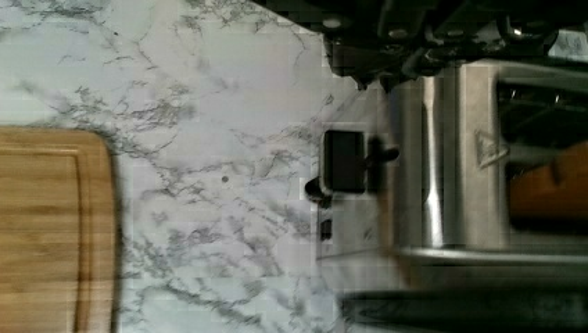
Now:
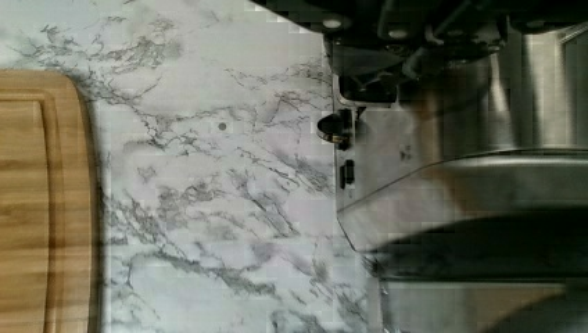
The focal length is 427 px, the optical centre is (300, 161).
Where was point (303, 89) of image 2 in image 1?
[294, 148]
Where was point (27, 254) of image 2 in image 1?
[59, 285]
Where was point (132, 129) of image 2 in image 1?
[149, 180]
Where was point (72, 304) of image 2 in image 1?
[94, 328]
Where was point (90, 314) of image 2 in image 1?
out of view
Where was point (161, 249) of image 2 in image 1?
[168, 282]
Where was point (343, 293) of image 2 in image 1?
[317, 325]
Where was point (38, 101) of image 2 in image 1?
[73, 156]
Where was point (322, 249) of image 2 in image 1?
[302, 287]
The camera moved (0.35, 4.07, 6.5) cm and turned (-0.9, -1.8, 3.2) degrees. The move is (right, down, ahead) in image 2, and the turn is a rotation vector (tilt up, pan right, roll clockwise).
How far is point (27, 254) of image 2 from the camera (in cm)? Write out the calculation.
In image 1: (59, 285)
Lens distortion: small
With the camera's turn undone = (59, 285) rotated by (0.9, 1.8, -3.2) degrees = (84, 288)
Shift in x = 84 − 27 = 57 px
Pixels from centre = 84 − 300 = -216 px
Depth = (focal length × move right − pixels from centre × move ahead) ÷ shift = (427 × 0.35 − (-216) × 6.5) ÷ 57 = (149.45 − (-1404)) ÷ 57 = 1553.45 ÷ 57 = 27.3 cm
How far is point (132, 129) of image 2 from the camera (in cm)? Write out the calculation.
In image 1: (149, 180)
Lens distortion: small
With the camera's turn undone = (149, 180) rotated by (0.9, 1.8, -3.2) degrees = (165, 181)
Shift in y = 181 − 129 = 52 px
Pixels from centre = 181 − 161 = 20 px
Depth = (focal length × move down − pixels from centre × move ahead) ÷ shift = (427 × 4.07 − 20 × 6.5) ÷ 52 = (1737.89 − 130) ÷ 52 = 1607.89 ÷ 52 = 30.9 cm
